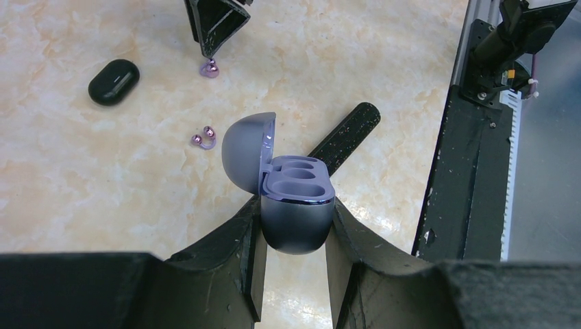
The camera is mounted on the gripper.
measured depth of the black oval pod: 13.9 inches
measured depth of the grey rounded charging case: 4.4 inches
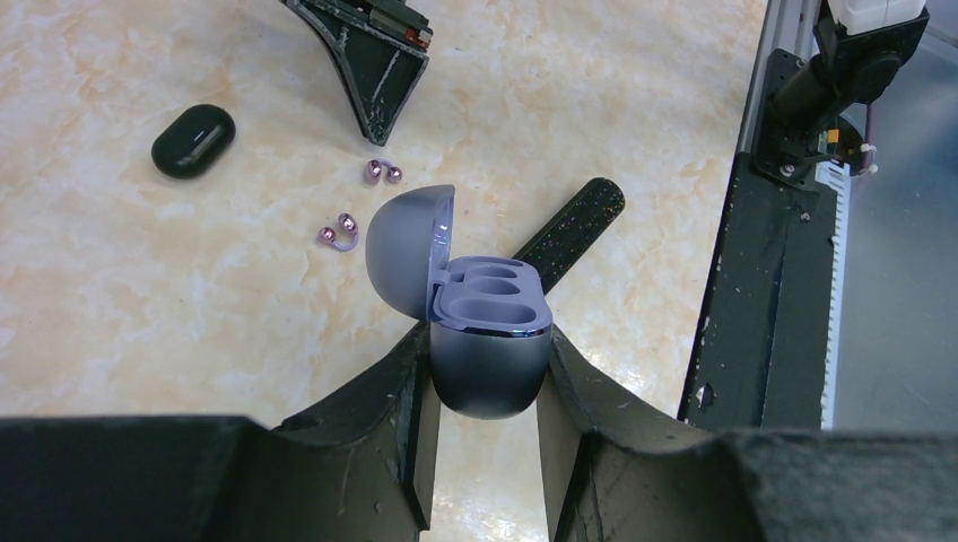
measured depth of the grey rounded charging case: 4.4 inches
measured depth of the lid: 4.1 inches
